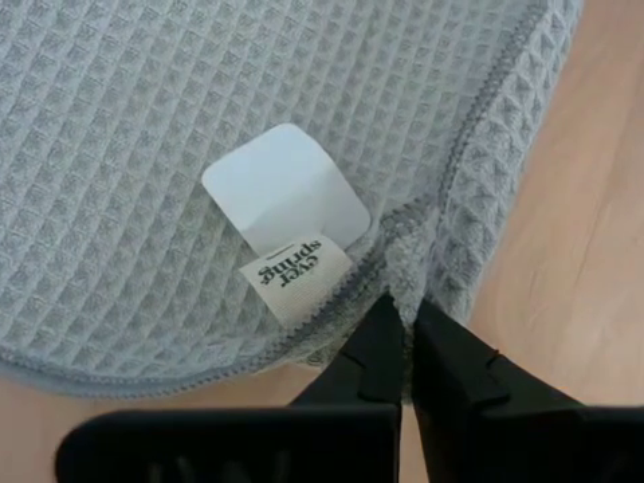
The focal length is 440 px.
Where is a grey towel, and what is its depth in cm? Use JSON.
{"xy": [94, 94], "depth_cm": 13.0}
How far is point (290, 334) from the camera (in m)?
0.128
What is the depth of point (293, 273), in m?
0.130
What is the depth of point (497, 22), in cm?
15.8
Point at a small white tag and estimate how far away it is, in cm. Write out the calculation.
Position in the image: (294, 275)
Opposite edges: (265, 300), (335, 245)
Apparent size = √((335 − 265)² + (300 − 245)²) = 89 px
Real size ≈ 2.7 cm
Depth = focal length × real size / apparent size = 440 × 2.7 / 89 = 13.3 cm
